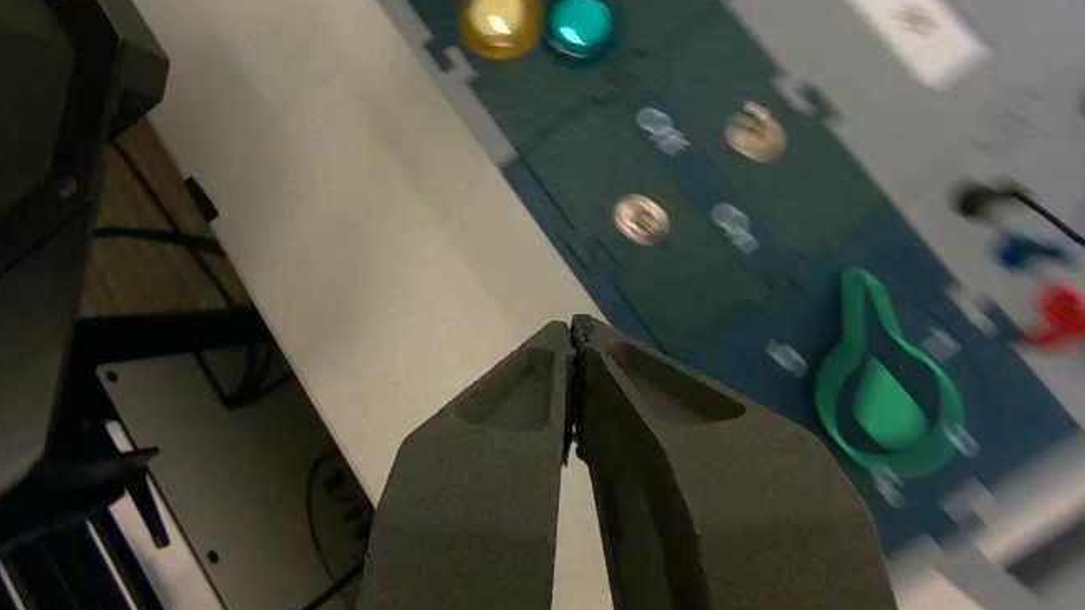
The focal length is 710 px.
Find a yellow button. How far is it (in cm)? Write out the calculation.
Pixel: (503, 20)
Endpoints: (463, 22), (540, 22)
Size in the image = 540 − 463 = 77 px
True size ≈ 3.1 cm
Depth = focal length × true size ÷ size in the image = 710 × 3.1 ÷ 77 = 28.6 cm
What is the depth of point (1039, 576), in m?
0.235
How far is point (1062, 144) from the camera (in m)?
0.248
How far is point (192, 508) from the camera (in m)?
0.471
